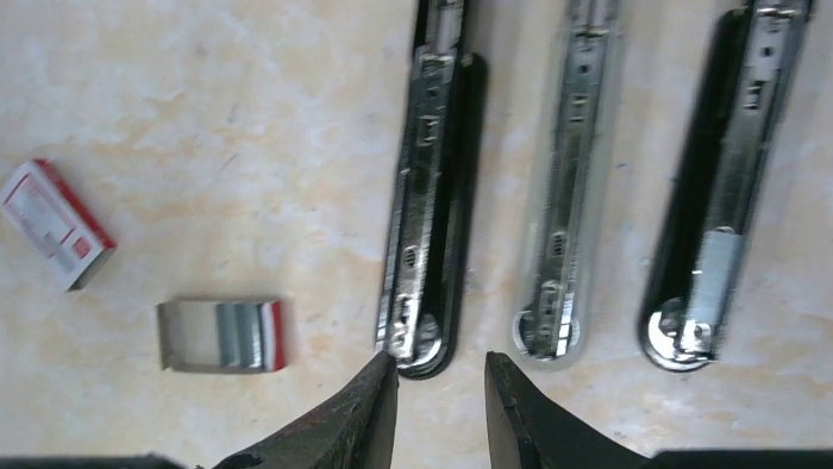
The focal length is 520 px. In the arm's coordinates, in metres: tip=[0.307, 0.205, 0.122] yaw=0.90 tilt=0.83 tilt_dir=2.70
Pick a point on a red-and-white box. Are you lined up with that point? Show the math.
Red-and-white box: at (45, 211)
Spot straight below the gripper: (499, 318)
Gap right in the image ~ -0.261 m
Gap up in the image ~ 0.054 m
Image right, in the arm's axes = (cos(yaw), sin(yaw)) = (cos(0.90), sin(0.90)) = (0.622, 0.783)
Image up, in the arm's axes = (-sin(yaw), cos(yaw)) = (-0.783, 0.622)
Move = gap right * image right + gap up * image up = -0.261 * (0.622, 0.783) + 0.054 * (-0.783, 0.622) = (-0.205, -0.171) m
Target = tip + move = (0.307, 0.205) + (-0.205, -0.171) = (0.102, 0.034) m
Distance to move = sqrt((-0.205)**2 + (-0.171)**2) = 0.267 m
Lined up (within 0.02 m)? 0.267 >= 0.02, so no
